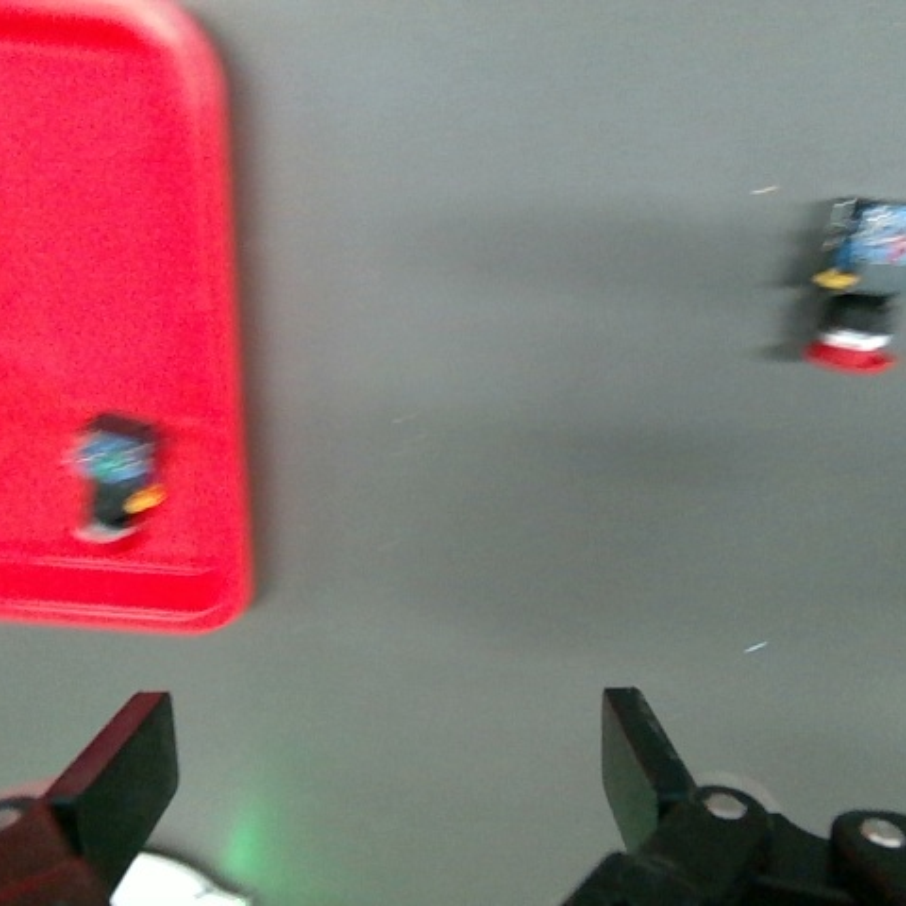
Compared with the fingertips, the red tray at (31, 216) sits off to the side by 7.3 in left.
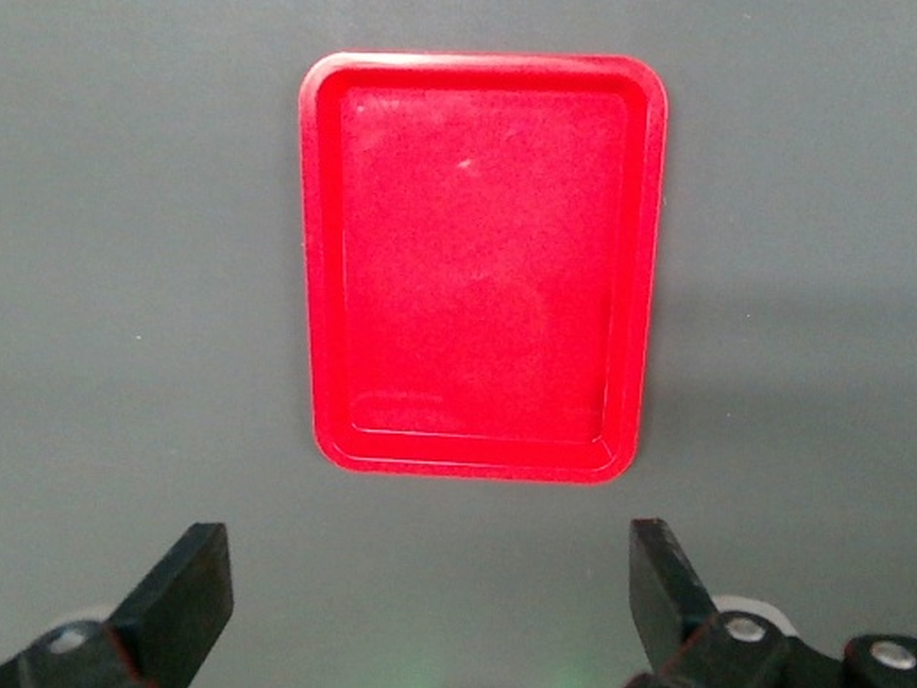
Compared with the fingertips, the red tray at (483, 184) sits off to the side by 0.6 in right.
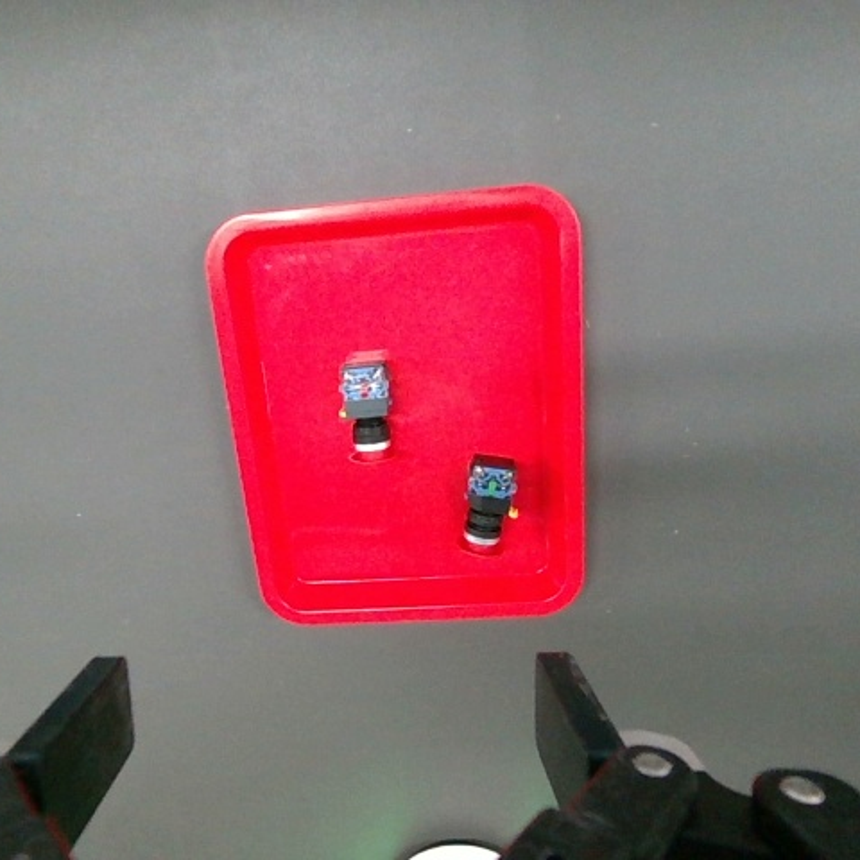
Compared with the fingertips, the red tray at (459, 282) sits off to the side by 2.7 in right.
